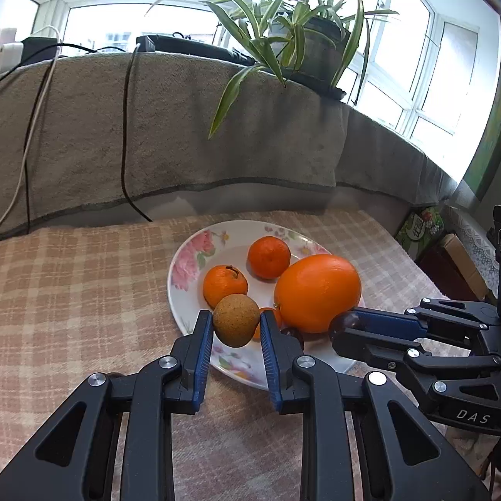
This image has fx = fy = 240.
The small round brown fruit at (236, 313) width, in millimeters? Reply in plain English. My estimate is 22 mm.
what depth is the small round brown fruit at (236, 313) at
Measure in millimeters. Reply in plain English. The camera is 111 mm from the small round brown fruit at (236, 313).
